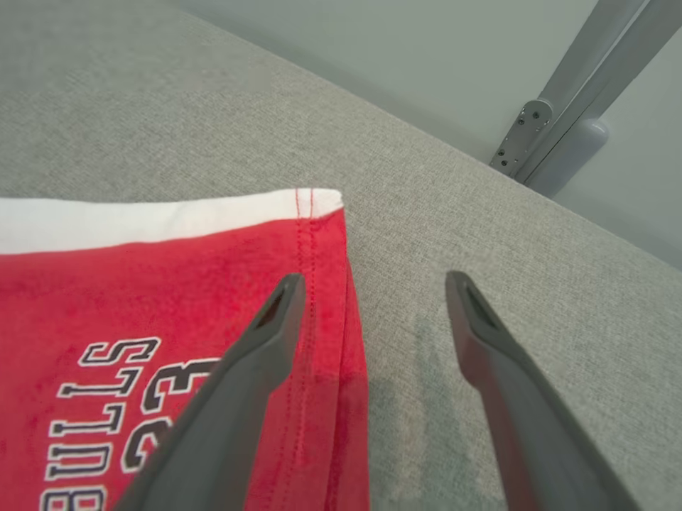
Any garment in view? yes
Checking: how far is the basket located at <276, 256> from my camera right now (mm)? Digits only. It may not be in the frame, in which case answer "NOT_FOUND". NOT_FOUND
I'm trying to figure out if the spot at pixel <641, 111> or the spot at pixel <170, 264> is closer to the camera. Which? spot at pixel <170, 264>
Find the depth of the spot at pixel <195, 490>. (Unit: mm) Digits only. 55
